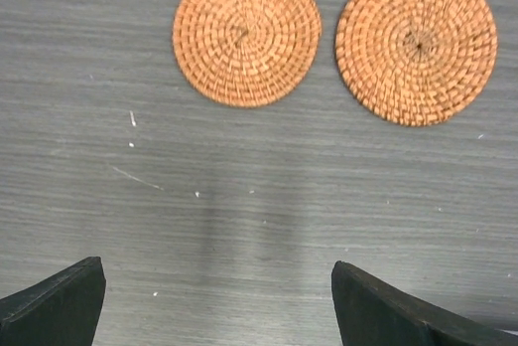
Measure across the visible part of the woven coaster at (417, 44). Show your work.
True size ≈ 10.6 cm
Edge pixels: (336, 55), (495, 55)
Size in pixels = 495 - 336 = 159 px
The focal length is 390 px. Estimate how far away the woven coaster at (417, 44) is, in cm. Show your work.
Depth = focal length · true size / size in pixels = 390 · 10.6 / 159 = 26.0 cm
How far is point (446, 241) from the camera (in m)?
0.262
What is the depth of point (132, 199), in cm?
26.3
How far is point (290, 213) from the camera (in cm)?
26.3
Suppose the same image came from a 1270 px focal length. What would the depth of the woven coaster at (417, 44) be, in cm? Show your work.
Depth = focal length · true size / size in pixels = 1270 · 10.6 / 159 = 84.7 cm
